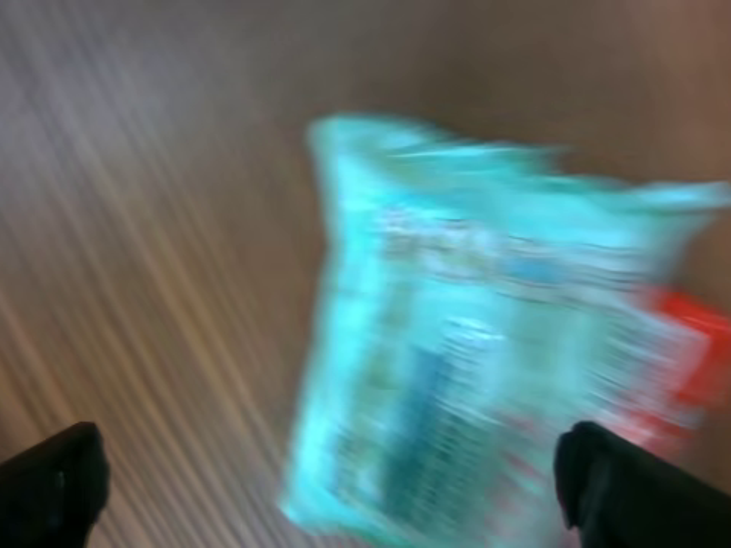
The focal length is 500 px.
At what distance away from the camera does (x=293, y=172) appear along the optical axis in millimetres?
141

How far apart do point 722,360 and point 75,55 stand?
0.202m

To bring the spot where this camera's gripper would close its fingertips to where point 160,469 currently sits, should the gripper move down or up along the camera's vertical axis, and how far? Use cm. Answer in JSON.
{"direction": "down", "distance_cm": 4.3}

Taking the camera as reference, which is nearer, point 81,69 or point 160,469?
point 81,69

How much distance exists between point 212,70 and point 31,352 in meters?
0.129

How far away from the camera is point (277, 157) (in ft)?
0.458

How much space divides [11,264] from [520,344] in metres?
0.170

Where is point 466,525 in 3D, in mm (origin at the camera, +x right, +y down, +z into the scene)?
(27, 68, 134)

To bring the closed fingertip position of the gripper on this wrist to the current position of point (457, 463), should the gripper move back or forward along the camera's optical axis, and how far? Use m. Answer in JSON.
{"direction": "forward", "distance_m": 0.032}

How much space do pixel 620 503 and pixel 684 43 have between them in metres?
0.102

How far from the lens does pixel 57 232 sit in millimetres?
160

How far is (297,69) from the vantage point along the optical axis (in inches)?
5.15

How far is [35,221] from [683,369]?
0.662ft

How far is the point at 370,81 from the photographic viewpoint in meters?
0.129

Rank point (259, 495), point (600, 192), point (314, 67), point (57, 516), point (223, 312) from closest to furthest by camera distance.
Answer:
1. point (57, 516)
2. point (600, 192)
3. point (314, 67)
4. point (223, 312)
5. point (259, 495)

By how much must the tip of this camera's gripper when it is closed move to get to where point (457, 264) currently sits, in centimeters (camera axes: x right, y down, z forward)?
(2.6, -3.6, 1.4)

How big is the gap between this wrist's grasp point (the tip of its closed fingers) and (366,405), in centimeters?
3.5

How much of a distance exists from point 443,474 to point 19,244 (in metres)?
0.158

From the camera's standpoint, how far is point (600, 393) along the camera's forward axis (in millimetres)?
132

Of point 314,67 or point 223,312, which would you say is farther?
point 223,312

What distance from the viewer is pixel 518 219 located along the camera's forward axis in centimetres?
10.7

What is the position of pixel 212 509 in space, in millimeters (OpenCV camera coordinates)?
(-61, 93, 191)

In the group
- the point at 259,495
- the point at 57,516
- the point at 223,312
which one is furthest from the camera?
the point at 259,495

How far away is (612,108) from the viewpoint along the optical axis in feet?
0.404

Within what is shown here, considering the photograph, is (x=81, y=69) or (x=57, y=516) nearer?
(x=57, y=516)

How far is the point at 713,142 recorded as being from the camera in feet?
0.402

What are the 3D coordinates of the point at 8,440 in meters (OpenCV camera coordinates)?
(-0.151, 0.070, 0.198)
